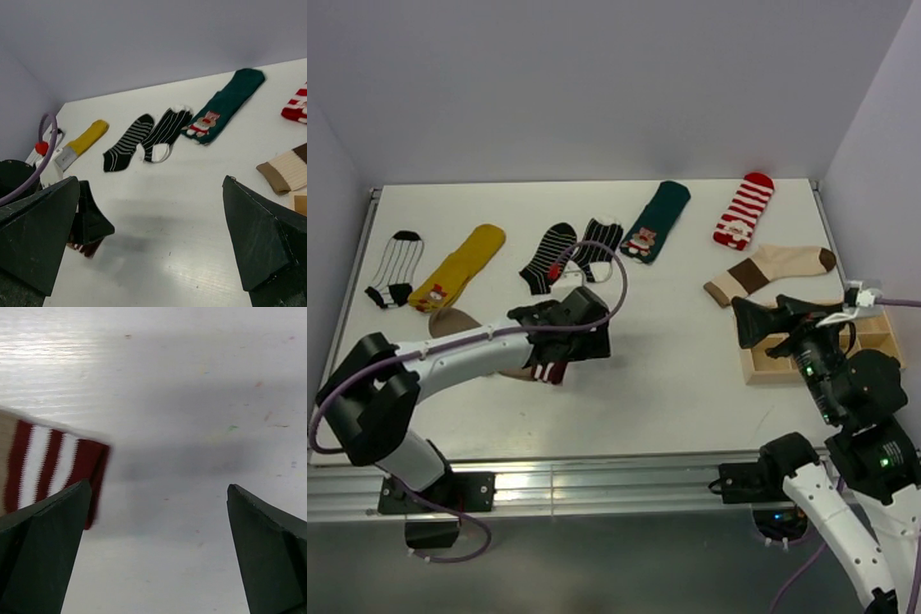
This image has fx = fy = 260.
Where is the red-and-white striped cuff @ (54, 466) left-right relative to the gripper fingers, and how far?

left by 7.9 cm

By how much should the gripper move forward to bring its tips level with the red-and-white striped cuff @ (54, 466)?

3.4 cm

